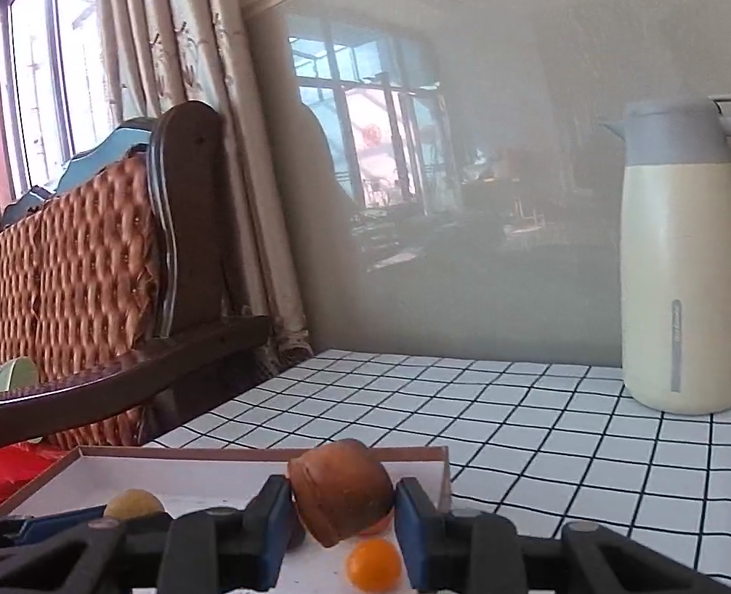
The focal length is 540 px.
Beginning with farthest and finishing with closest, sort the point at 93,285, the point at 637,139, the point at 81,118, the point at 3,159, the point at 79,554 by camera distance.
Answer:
1. the point at 3,159
2. the point at 81,118
3. the point at 93,285
4. the point at 637,139
5. the point at 79,554

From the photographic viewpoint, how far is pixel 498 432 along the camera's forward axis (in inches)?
17.56

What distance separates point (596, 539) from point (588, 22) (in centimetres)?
57.8

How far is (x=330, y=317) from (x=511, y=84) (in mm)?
422

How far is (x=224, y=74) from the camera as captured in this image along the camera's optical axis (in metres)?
0.755

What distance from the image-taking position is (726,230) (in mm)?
370

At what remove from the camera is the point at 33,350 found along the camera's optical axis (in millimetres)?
979

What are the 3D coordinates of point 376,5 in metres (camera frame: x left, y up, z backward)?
(-0.017, 0.386, -0.643)

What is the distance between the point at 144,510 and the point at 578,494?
0.921ft

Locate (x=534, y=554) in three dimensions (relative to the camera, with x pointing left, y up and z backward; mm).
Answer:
(-30, -44, -84)

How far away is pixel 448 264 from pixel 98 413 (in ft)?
1.487

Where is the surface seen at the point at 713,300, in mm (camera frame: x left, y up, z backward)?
(-284, 5, -377)

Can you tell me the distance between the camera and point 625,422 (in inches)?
16.53

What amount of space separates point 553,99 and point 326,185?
340 mm

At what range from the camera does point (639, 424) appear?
0.409 m

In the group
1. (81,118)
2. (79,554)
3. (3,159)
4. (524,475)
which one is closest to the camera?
(79,554)

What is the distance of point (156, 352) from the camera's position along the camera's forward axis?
0.635 m

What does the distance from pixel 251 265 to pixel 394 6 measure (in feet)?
1.387

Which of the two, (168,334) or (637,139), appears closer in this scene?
(637,139)

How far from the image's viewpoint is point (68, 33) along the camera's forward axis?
133.9cm

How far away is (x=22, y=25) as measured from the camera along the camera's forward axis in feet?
5.169

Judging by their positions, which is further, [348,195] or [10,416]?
[348,195]
